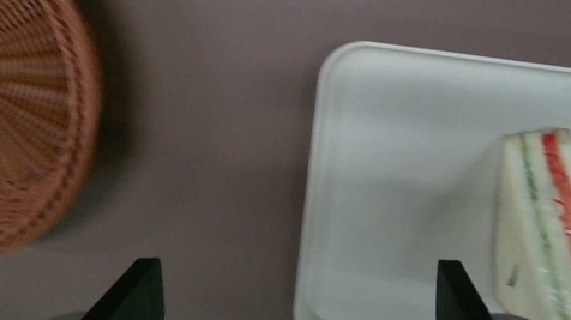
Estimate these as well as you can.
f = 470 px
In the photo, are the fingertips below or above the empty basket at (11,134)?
below
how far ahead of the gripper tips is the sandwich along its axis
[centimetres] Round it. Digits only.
13
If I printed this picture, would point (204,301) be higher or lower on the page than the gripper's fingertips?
lower
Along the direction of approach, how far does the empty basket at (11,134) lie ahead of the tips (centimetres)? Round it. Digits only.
22
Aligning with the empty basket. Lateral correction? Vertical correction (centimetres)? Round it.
left 26, then up 0
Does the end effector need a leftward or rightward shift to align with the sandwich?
right
